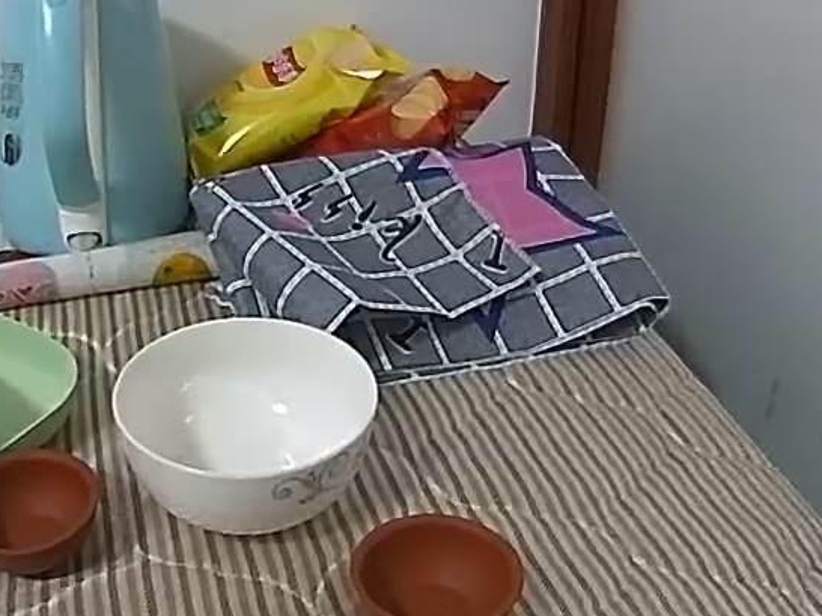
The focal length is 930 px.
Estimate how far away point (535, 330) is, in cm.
56.2
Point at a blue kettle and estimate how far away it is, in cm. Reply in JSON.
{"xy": [89, 149], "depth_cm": 58.2}
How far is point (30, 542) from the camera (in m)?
0.421
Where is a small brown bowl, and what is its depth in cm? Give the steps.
Location: (432, 579)
Endpoints: (353, 582), (523, 582)
Size in the image = 523 − 353 = 170 px
Physical size ≈ 7.2 cm
Distance from the camera = focal length × physical size ÷ size in the image = 930 × 7.2 ÷ 170 = 39.4 cm
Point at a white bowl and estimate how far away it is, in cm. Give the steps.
Location: (240, 422)
Endpoints: (118, 426), (369, 426)
Size in the image = 369 − 118 = 251 px
Physical size ≈ 11.6 cm
Distance from the camera = focal length × physical size ÷ size in the image = 930 × 11.6 ÷ 251 = 43.0 cm
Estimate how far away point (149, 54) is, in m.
0.603
